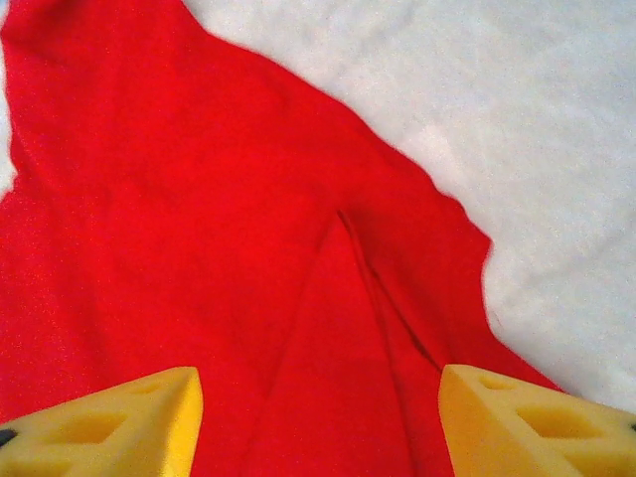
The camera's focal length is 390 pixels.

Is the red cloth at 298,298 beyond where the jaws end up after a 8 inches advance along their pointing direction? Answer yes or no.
no
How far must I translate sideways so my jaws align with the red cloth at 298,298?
0.4 inches left to line up with the red cloth at 298,298.
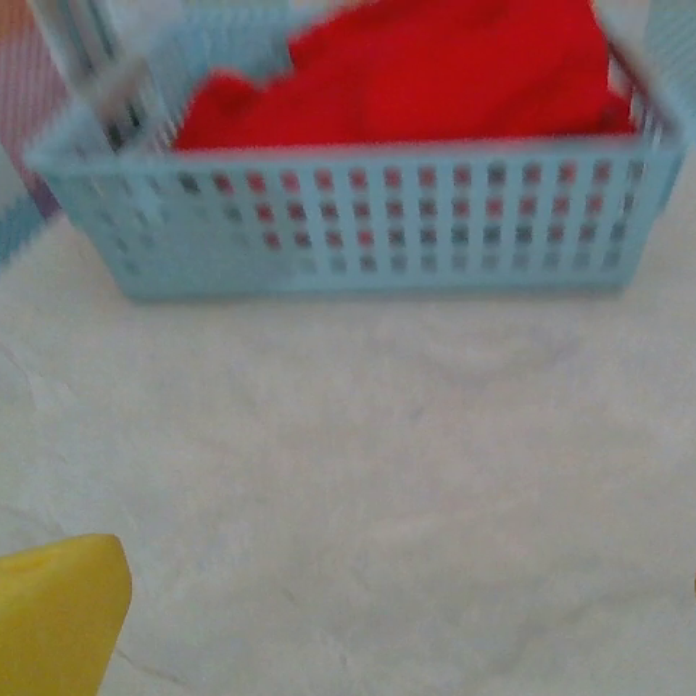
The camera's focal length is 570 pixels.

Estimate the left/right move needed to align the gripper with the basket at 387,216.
About 0.4 inches left, I think.
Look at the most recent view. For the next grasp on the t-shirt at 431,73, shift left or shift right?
The t-shirt at 431,73? right.
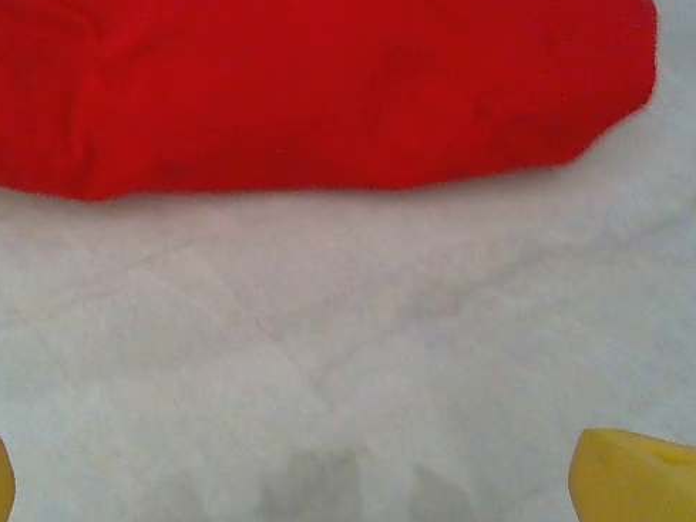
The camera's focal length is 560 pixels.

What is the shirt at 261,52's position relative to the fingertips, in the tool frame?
0.3 inches left, 2.1 inches up and 4.2 inches forward, relative to the hand.
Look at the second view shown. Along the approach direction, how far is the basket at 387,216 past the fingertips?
The basket at 387,216: 7.7 inches.
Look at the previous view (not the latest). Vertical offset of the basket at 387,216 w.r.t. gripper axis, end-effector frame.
Roughly 0.5 inches up.
